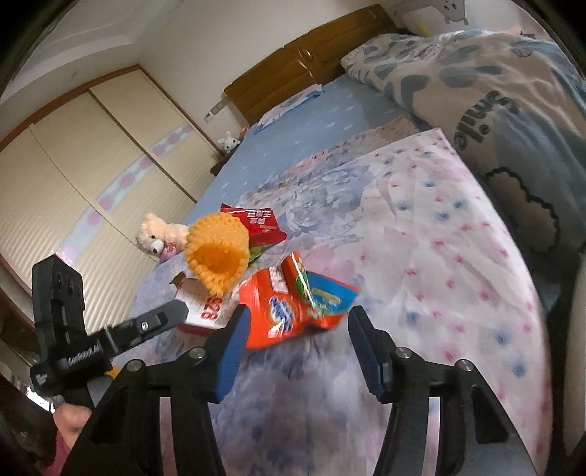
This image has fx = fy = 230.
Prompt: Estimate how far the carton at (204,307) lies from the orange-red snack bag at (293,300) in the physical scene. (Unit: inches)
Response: 3 inches

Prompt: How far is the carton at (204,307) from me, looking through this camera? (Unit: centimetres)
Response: 18 centimetres

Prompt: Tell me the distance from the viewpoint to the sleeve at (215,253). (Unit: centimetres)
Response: 16 centimetres

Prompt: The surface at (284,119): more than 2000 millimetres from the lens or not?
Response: no

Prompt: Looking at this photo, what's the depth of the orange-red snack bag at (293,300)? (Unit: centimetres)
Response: 15 centimetres

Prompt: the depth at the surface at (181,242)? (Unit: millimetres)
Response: 620 millimetres

